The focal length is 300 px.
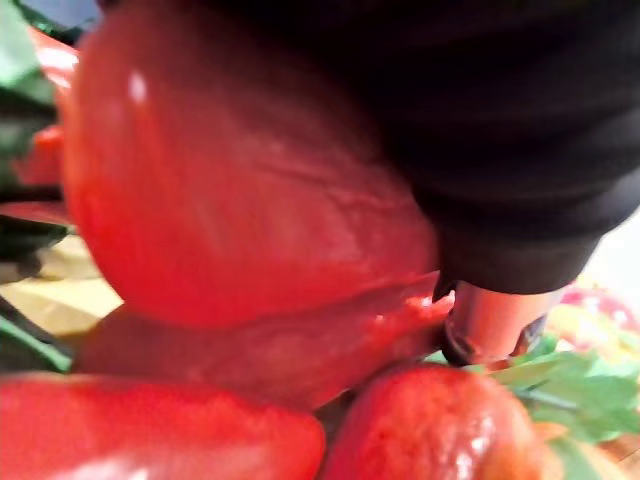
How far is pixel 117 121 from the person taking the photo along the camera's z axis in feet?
0.245

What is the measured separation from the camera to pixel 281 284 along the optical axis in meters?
0.090

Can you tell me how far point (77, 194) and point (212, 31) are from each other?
0.057 m

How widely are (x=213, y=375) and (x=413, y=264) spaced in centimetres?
7.7

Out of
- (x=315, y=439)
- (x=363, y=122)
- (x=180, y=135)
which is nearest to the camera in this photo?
(x=363, y=122)

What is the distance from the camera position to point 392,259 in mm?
68

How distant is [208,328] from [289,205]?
0.174 feet

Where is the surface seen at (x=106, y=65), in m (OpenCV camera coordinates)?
(-0.052, -0.043, 0.070)

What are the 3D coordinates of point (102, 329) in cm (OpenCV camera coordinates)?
(-8.4, 2.9, 11.3)

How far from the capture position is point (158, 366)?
10.6 centimetres

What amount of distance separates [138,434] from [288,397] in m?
0.046

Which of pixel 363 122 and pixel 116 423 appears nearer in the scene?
pixel 363 122

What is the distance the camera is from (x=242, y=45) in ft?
0.220

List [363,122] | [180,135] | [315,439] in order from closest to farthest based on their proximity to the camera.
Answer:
[363,122] < [180,135] < [315,439]

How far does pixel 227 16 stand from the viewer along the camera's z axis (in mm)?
65

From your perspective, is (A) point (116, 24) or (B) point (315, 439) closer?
(A) point (116, 24)

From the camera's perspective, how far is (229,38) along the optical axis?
66 mm

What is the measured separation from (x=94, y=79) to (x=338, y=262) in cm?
7.3

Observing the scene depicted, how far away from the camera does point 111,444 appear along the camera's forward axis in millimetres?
71

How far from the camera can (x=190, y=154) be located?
7.7cm

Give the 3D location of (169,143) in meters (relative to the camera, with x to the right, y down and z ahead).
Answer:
(-0.040, -0.027, 0.075)

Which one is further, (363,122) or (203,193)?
(203,193)

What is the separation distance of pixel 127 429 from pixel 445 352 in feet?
0.269
